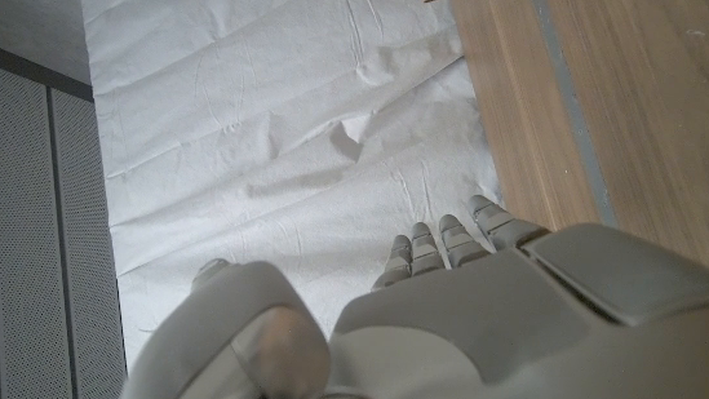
Does the point at (172, 209) or the point at (484, 138) sit farther from the camera? The point at (172, 209) is further away.
whats closer to the camera the point at (599, 107) or the point at (217, 105) The point at (599, 107), it seems.
The point at (683, 124) or the point at (262, 194), which one's closer? Pretty sure it's the point at (683, 124).
Tell me the distance from the camera to the point at (220, 53). Looks like 25.7 in.
what's the real distance the point at (220, 53) to the point at (683, 124) Roughly 29.1 in in a straight line.
Report the point-to-point distance between the point at (599, 107) and the point at (172, 209). approx 28.7 in
I want to know how far the point at (262, 194) is from the point at (484, 138). It's about 16.6 in.
